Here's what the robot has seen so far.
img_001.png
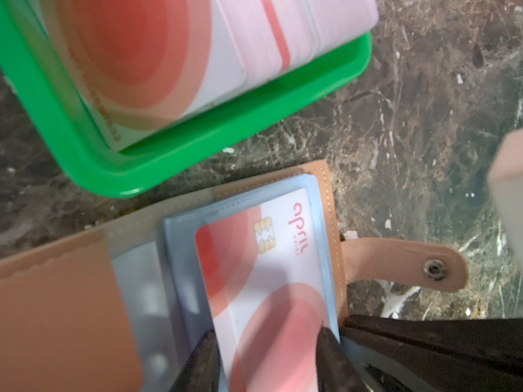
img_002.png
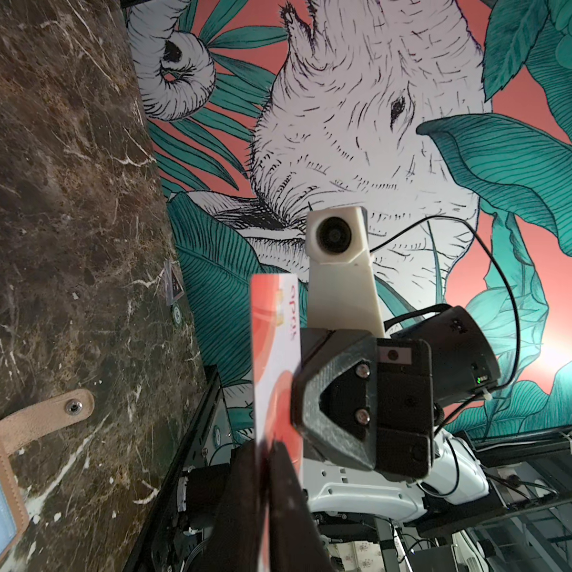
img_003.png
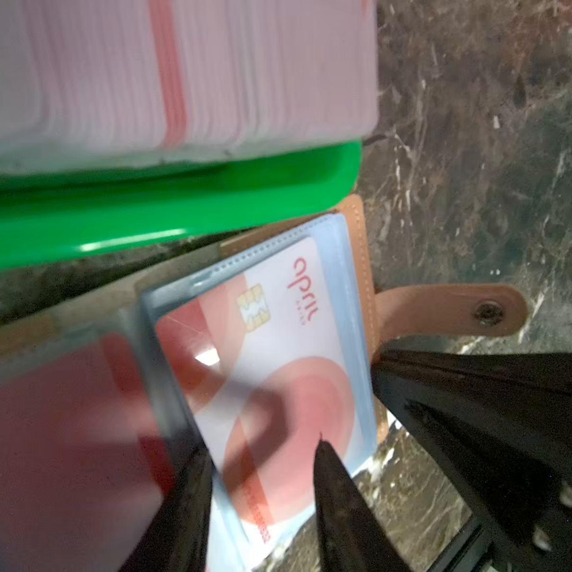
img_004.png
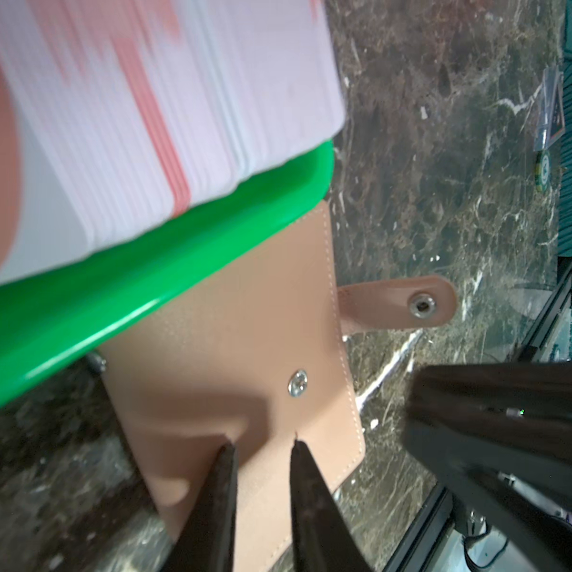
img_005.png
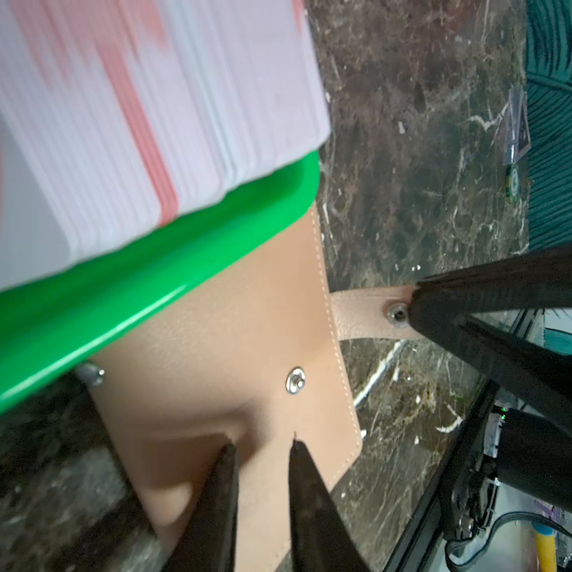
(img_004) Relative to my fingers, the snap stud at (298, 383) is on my right.
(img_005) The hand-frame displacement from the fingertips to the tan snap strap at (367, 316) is 38 millimeters to the right, 24 millimeters up and 35 millimeters forward.
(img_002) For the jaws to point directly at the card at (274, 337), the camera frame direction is up.
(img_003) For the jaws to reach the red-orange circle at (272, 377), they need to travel 4 millimeters to the right, 18 millimeters up and 13 millimeters forward.
